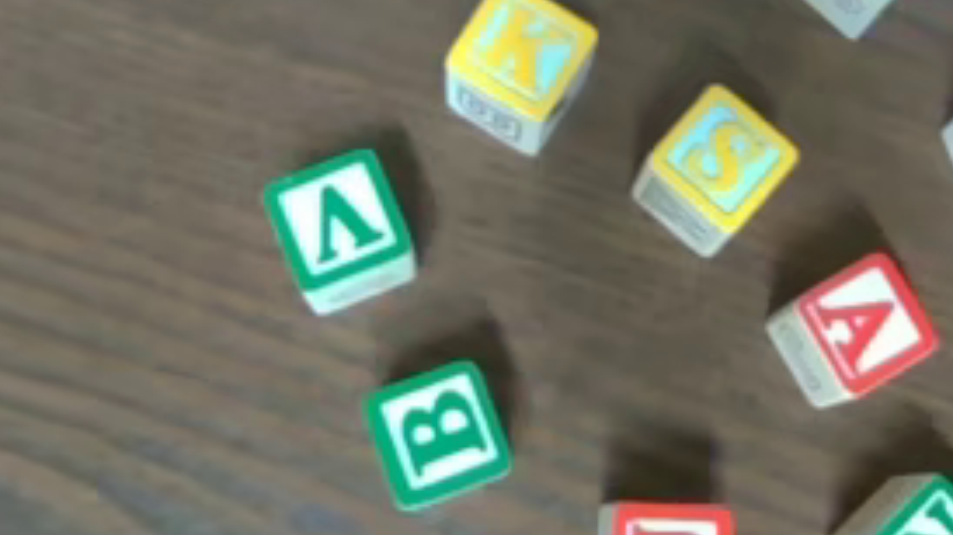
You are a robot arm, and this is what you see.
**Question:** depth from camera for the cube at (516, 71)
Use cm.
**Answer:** ~29.2 cm

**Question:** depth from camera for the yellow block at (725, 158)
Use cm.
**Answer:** ~29.4 cm

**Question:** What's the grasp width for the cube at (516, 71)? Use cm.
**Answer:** ~3.3 cm

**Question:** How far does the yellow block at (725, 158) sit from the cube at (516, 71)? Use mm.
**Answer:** ~59 mm

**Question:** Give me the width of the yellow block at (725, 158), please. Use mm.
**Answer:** ~29 mm

